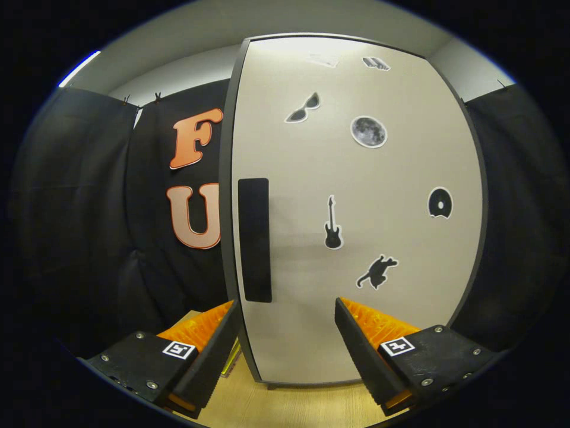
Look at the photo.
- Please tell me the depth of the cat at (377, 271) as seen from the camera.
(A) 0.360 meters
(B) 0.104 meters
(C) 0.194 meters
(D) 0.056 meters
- (C) 0.194 meters
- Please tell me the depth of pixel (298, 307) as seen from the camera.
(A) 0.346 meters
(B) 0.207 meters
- (B) 0.207 meters
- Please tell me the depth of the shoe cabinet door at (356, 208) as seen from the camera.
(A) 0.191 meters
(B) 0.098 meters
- (A) 0.191 meters
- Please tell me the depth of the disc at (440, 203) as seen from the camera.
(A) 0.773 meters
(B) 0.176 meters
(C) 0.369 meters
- (B) 0.176 meters
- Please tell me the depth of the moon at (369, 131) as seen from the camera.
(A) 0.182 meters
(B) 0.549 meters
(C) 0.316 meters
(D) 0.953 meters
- (A) 0.182 meters
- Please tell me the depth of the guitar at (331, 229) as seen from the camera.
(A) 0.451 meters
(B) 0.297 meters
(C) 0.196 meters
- (C) 0.196 meters
